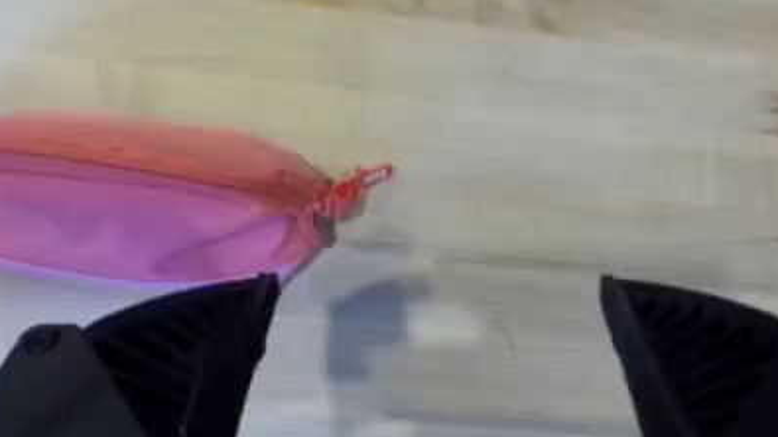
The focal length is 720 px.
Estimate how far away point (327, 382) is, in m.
0.398
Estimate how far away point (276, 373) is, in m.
0.397
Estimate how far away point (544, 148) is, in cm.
41.3
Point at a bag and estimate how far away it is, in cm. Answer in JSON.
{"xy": [93, 197], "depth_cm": 35.9}
